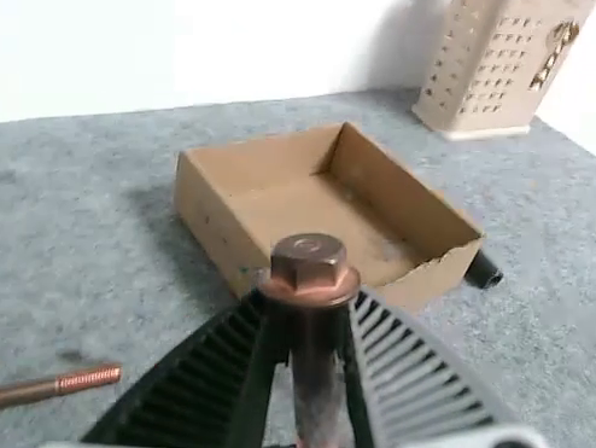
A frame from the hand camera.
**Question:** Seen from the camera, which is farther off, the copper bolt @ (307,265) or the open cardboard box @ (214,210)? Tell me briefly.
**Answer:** The open cardboard box.

